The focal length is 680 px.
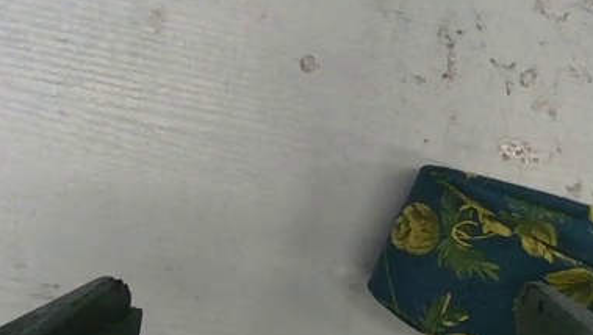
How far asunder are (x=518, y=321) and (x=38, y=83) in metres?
0.18

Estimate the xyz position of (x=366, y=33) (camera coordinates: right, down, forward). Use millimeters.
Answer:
(29, -53, 274)

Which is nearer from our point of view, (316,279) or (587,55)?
(316,279)

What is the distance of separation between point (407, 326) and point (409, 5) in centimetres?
13.3

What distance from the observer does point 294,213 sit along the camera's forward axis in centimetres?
26.7

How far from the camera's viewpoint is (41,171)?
24.3 centimetres

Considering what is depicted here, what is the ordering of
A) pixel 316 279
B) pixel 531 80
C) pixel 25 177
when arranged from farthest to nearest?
1. pixel 531 80
2. pixel 316 279
3. pixel 25 177

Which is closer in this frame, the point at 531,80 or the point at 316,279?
the point at 316,279

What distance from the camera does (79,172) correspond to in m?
0.25

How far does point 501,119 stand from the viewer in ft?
0.95

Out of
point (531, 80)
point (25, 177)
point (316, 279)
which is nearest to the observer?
point (25, 177)

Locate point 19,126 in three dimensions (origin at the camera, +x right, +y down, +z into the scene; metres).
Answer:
(-0.095, -0.014, 0.241)

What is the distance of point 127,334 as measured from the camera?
14.4 cm

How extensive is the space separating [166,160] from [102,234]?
3.5 centimetres

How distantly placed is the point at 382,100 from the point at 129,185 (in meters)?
0.10

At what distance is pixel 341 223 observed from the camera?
272mm

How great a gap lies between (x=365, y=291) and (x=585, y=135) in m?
0.13

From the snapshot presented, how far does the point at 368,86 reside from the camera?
274mm

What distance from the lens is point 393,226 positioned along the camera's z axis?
262 mm

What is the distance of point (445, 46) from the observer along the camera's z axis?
28.2cm

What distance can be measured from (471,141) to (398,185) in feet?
0.13

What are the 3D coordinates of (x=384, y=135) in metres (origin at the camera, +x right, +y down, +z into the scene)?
(0.036, -0.013, 0.276)
